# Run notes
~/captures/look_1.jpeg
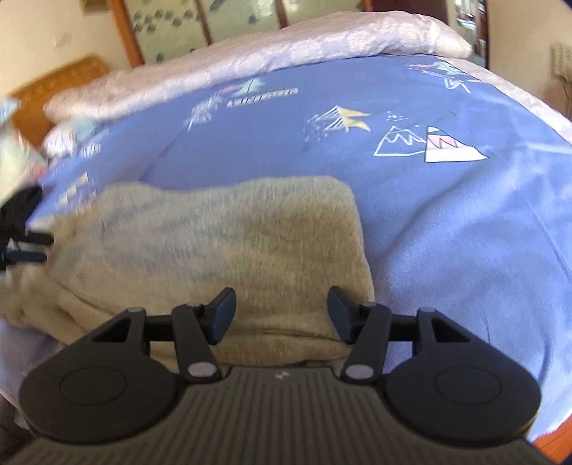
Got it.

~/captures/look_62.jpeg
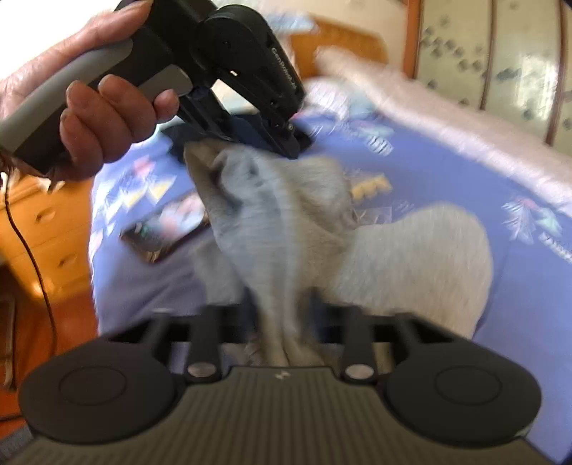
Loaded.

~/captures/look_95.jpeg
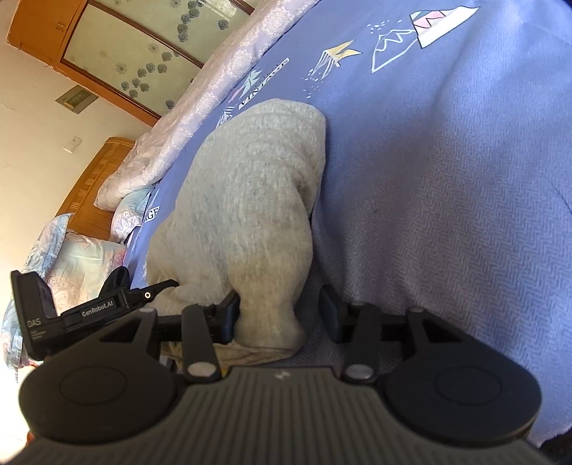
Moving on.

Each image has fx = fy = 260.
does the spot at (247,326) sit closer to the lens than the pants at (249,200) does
yes

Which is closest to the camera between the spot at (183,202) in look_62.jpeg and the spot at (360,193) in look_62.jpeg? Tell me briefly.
The spot at (183,202) in look_62.jpeg.

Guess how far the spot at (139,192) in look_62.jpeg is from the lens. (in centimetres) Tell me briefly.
Approximately 42.7cm.

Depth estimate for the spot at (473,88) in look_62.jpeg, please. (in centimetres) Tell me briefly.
Around 148.5cm.

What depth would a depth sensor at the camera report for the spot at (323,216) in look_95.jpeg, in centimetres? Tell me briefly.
18.1cm, roughly.

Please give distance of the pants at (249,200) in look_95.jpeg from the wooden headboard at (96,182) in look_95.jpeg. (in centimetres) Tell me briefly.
Best guess: 176.6cm.

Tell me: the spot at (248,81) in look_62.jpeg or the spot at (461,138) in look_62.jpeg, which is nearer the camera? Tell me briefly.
Looks like the spot at (248,81) in look_62.jpeg.

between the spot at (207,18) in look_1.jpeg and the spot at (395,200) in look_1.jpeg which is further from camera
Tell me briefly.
Looks like the spot at (207,18) in look_1.jpeg.

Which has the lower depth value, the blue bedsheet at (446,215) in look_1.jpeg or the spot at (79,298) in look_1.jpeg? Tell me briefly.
The spot at (79,298) in look_1.jpeg.

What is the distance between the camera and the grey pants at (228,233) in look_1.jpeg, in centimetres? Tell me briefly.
17.3cm.

